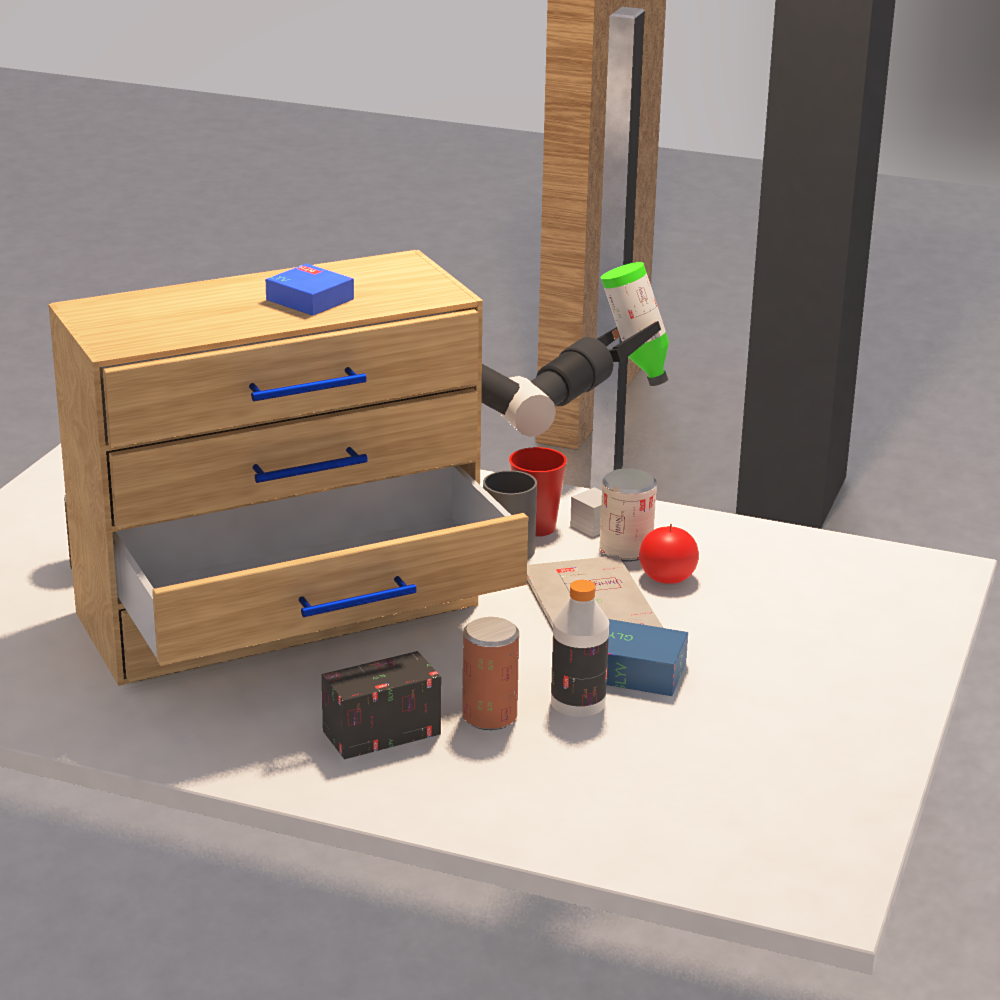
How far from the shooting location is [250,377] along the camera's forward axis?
238.5cm

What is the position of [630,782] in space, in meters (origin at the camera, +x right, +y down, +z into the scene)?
(0.149, 0.323, 2.330)

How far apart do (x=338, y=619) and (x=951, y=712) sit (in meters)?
0.759

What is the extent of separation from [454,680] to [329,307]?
482 mm

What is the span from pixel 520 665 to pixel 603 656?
0.527 feet

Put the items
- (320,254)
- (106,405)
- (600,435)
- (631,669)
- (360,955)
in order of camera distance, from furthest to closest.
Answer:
1. (320,254)
2. (600,435)
3. (360,955)
4. (631,669)
5. (106,405)

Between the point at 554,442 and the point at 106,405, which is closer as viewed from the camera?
the point at 106,405

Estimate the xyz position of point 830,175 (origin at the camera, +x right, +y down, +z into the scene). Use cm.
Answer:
(68.1, -66.8, 420.5)

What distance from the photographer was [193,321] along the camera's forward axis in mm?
2418

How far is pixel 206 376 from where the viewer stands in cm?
236.0

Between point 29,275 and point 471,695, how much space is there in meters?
3.847

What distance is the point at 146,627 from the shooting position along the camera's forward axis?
235.8cm

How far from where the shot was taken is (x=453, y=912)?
3334 mm

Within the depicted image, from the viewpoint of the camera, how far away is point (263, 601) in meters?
2.346

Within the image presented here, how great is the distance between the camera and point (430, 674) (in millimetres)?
2379

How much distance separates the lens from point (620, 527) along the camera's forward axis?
2.777m

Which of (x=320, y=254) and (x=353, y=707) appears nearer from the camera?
(x=353, y=707)
